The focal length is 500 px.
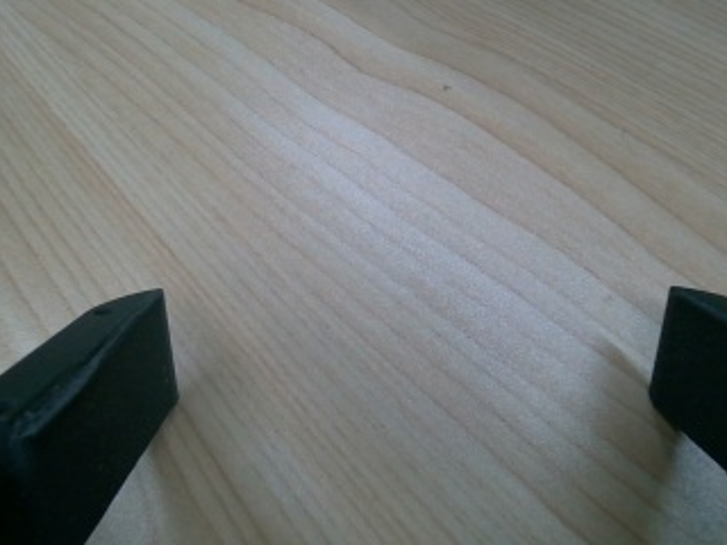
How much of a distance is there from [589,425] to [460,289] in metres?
0.034

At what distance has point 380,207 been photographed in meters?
0.111

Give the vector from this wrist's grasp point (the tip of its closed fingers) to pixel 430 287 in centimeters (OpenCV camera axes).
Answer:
(0.5, -0.3, -1.1)

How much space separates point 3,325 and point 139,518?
49mm

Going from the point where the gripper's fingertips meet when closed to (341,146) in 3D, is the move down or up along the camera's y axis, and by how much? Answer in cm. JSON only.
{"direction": "up", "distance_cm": 3.7}

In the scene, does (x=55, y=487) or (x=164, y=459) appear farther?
(x=164, y=459)

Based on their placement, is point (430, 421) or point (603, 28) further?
point (603, 28)

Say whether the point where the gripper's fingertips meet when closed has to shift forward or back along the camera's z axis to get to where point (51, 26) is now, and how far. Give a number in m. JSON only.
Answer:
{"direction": "forward", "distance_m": 0.030}

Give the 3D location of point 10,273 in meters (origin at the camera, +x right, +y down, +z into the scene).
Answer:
(-0.076, 0.000, 0.105)

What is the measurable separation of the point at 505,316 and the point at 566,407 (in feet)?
0.066

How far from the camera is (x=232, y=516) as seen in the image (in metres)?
0.085

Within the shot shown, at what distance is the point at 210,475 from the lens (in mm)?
88

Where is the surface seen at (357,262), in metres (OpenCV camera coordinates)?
(-0.001, -0.002, 0.105)

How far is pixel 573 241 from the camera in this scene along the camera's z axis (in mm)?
105

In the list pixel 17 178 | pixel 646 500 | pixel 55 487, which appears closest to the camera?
pixel 55 487

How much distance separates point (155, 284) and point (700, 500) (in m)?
0.110

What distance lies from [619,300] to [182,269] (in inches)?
3.57

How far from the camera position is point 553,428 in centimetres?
8.9

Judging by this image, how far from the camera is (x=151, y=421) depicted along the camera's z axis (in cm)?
7.6

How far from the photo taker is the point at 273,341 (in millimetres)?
98

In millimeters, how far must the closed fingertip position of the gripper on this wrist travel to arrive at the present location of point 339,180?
31

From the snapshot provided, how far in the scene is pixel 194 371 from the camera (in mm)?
96

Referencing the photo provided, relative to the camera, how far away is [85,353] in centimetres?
6.3

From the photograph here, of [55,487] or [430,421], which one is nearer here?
[55,487]

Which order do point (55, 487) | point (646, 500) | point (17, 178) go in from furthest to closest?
1. point (17, 178)
2. point (646, 500)
3. point (55, 487)

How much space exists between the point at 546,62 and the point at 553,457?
0.325 feet

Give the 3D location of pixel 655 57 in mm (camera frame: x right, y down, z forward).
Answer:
(78, -57, 130)
